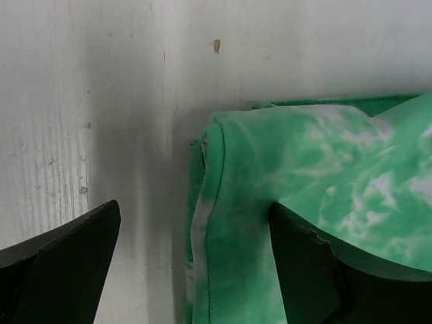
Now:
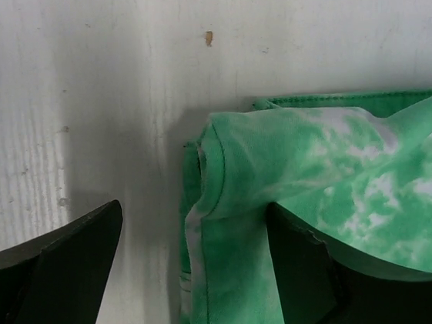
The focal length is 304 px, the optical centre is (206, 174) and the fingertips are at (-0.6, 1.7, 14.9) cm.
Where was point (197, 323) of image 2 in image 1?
[199, 315]
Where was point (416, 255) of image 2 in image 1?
[411, 251]
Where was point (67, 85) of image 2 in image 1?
[91, 86]
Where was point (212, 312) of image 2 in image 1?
[214, 305]
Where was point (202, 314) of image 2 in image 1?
[204, 306]
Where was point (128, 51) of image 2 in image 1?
[144, 57]
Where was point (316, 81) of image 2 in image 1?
[316, 85]
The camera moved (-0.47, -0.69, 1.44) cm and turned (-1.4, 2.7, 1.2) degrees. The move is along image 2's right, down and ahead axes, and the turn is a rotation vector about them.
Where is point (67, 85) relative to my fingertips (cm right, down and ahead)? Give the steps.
In image 1: (91, 86)
Lens distortion: small
Without the rotation = (91, 86) rotated by (1.4, -2.7, -1.2) degrees = (71, 79)
Disparity in y = 79 - 85 = -6 px, too small to triangulate
Depth ≈ 13.2 cm
Right of the camera = (x - centre x) * depth / focal length = (67 - 206) * 13.2 / 304 = -6.0 cm
Down from the camera = (y - centre y) * depth / focal length = (85 - 174) * 13.2 / 304 = -3.9 cm
From the fingertips = (right, down, depth) - fingertips = (-6.0, -3.9, 13.2) - (-0.6, 1.7, 14.9) = (-5.4, -5.6, -1.7) cm
Between the fingers? no
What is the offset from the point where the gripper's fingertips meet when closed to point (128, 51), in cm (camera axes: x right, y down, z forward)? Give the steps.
In image 1: (144, 57)
Lens distortion: small
Without the rotation = (144, 57) rotated by (1.4, -2.7, -1.2) degrees = (126, 49)
Disparity in x = 126 - 128 = -2 px, too small to triangulate
Depth ≈ 13.5 cm
Right of the camera = (x - centre x) * depth / focal length = (128 - 206) * 13.5 / 304 = -3.5 cm
Down from the camera = (y - centre y) * depth / focal length = (51 - 174) * 13.5 / 304 = -5.5 cm
From the fingertips = (right, down, depth) - fingertips = (-3.5, -5.5, 13.5) - (-0.6, 1.7, 14.9) = (-2.9, -7.2, -1.4) cm
Between the fingers? no
